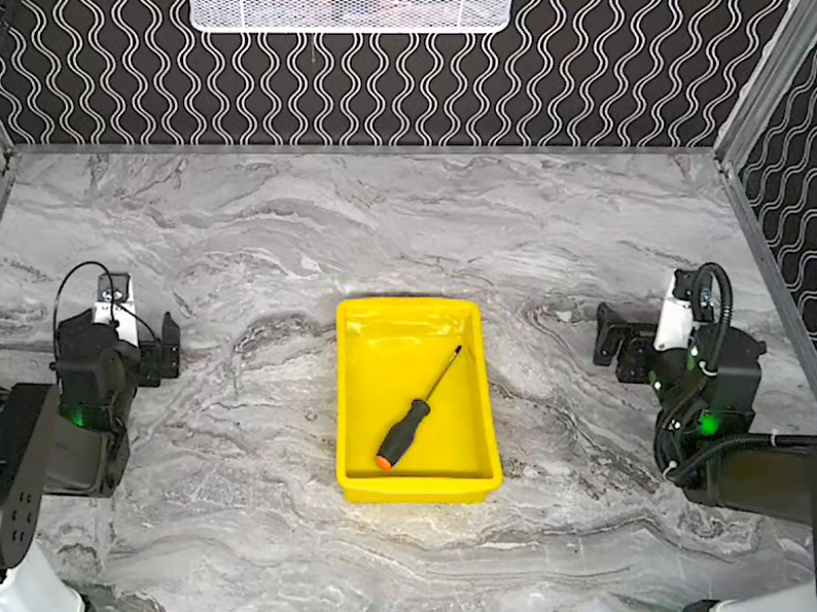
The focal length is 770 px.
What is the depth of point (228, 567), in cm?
83.8
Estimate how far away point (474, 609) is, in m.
0.810
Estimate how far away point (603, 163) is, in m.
1.217
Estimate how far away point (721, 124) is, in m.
1.231
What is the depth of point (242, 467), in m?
0.909
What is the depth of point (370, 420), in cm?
93.5
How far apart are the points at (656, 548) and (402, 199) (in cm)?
57.0
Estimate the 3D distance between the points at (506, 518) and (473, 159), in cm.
56.5
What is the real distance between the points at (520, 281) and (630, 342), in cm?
25.5
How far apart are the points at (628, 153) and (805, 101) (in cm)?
24.8
